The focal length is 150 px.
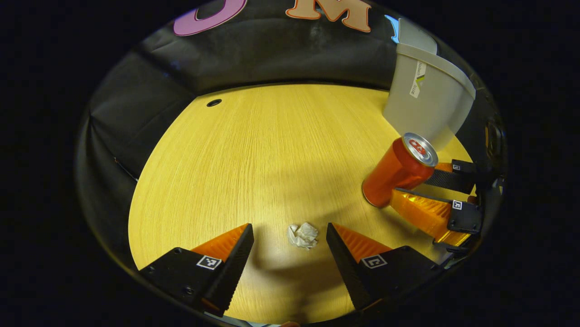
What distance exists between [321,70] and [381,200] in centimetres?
46.2

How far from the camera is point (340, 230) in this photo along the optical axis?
0.416ft

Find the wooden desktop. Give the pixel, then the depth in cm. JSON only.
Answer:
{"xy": [253, 150], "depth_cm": 24.0}

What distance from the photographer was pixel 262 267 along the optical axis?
132mm

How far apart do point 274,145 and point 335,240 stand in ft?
0.62

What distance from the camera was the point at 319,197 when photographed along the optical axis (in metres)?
0.19

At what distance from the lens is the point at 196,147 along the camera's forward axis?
24.7 centimetres

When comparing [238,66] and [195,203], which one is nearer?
[195,203]

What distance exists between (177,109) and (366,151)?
598mm

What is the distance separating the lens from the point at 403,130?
0.24 metres

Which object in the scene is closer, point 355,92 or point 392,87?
point 392,87

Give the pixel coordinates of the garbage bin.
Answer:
(426, 109)

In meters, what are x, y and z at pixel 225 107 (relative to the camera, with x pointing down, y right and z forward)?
(-0.183, -0.174, 0.338)

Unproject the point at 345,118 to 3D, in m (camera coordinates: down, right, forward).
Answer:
(-0.124, 0.126, 0.294)

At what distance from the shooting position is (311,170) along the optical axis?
0.21m

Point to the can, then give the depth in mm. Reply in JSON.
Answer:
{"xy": [398, 170], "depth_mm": 115}

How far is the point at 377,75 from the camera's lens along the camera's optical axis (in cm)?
35.5

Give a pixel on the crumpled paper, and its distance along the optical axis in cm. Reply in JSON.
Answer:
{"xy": [303, 235], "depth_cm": 14.8}

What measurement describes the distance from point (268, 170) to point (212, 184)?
0.302 ft

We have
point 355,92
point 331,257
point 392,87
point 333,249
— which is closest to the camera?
point 333,249

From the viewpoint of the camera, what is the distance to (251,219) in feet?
0.56
